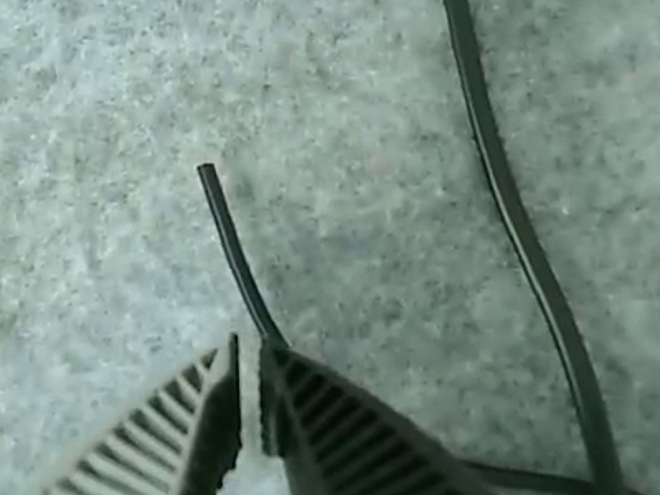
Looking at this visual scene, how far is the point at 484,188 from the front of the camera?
0.146 metres

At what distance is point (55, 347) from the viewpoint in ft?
0.492

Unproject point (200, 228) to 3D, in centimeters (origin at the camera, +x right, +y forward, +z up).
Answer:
(-2.6, 15.0, 0.4)

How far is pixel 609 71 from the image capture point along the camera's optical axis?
0.481 feet

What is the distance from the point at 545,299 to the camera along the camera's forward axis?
14.2cm

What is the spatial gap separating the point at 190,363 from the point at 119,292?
42 millimetres

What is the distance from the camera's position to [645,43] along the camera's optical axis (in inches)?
5.78

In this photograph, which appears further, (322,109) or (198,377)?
(322,109)

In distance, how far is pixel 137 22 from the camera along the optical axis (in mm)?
156

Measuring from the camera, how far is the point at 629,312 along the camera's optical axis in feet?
0.467

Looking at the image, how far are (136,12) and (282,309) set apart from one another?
0.070 m

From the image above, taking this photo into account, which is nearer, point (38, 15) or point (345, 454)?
point (345, 454)

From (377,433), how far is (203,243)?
0.209ft

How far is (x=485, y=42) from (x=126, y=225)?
81 mm

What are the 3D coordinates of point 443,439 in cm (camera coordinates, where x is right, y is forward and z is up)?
(2.1, 14.2, -3.6)

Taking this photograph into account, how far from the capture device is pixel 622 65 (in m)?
0.147
